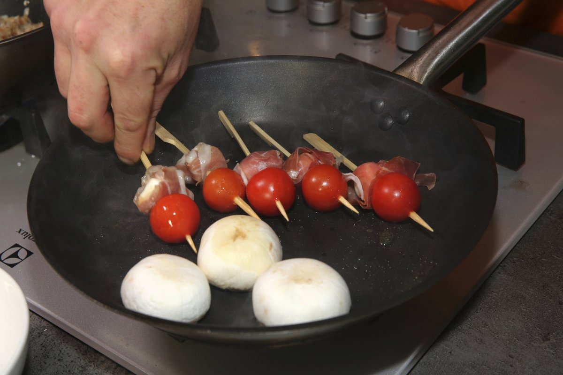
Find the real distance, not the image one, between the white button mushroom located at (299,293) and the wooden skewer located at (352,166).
0.124 m
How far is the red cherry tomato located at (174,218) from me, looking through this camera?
0.455 m
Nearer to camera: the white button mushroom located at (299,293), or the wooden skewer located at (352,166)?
the white button mushroom
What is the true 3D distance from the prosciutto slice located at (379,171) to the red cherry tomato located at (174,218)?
0.121 m
